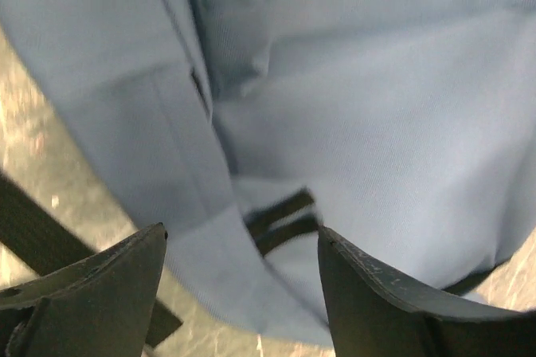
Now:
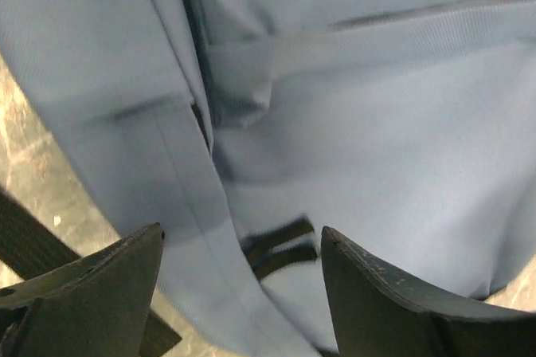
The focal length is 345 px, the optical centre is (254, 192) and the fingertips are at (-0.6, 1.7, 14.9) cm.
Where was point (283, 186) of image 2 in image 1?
[284, 158]
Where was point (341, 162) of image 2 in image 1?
[341, 132]
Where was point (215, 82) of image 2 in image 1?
[213, 49]
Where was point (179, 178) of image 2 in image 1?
[181, 157]
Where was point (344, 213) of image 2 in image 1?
[346, 185]
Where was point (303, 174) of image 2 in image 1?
[303, 145]
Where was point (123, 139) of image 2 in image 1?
[124, 108]
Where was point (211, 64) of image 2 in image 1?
[208, 30]
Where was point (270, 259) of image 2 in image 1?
[273, 234]
